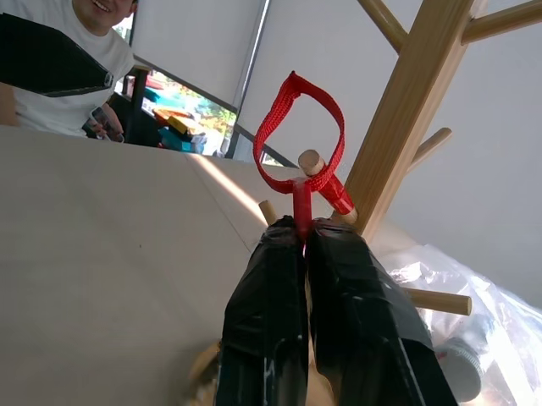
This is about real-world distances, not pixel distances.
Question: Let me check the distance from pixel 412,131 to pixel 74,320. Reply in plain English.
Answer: 27 cm

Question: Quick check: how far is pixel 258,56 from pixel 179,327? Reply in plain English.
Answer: approx 106 cm

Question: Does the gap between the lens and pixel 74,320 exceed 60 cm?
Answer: Nope.

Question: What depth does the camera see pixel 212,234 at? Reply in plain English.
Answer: Around 43 cm.

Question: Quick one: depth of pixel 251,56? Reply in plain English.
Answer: I'd say 118 cm.

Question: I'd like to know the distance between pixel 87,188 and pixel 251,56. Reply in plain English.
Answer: Just about 92 cm.

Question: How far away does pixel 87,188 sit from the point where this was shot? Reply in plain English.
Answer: It's about 43 cm away.

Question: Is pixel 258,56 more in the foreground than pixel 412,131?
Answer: Nope.

